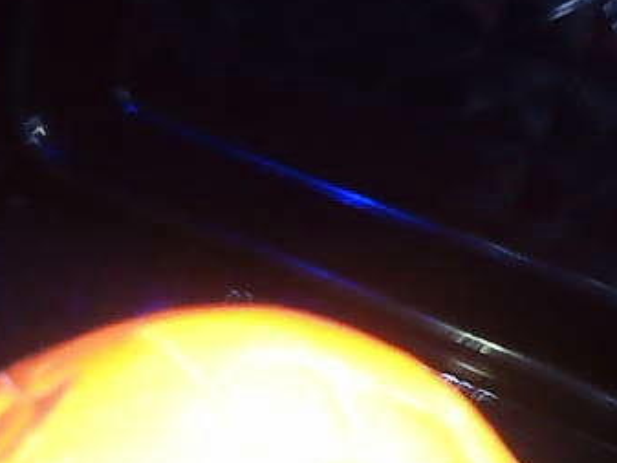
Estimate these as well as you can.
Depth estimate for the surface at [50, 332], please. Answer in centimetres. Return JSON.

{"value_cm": 21.3}

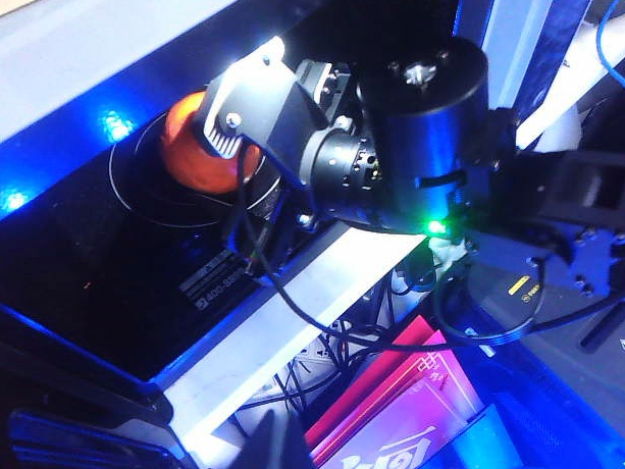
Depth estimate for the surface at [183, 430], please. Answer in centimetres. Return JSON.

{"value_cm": 34.5}

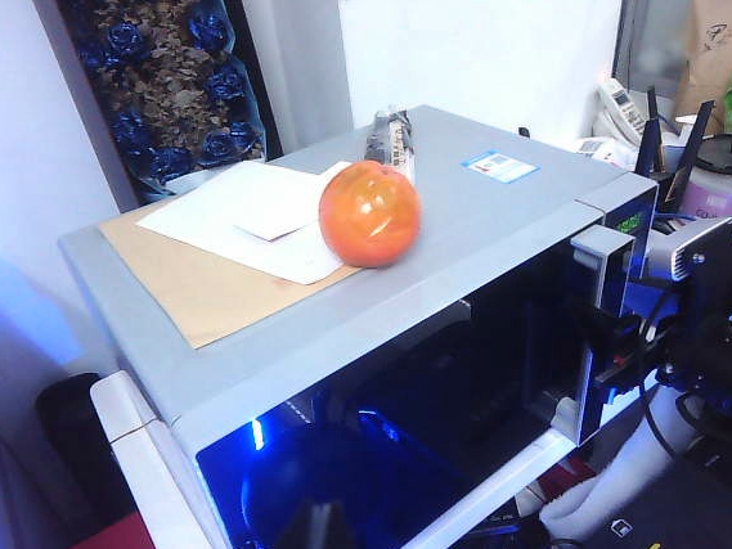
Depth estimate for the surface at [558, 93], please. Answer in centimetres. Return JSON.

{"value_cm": 106.8}

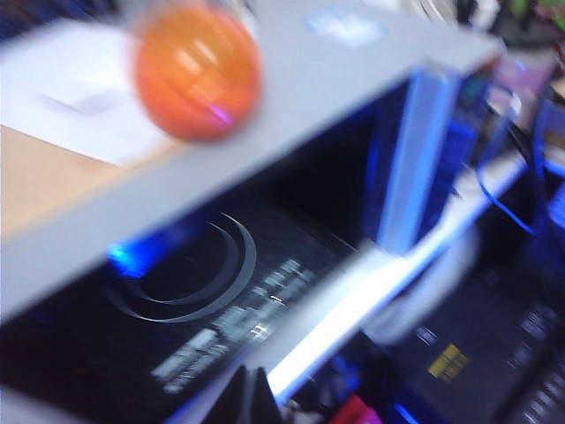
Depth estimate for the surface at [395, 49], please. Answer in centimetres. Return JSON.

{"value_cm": 34.2}

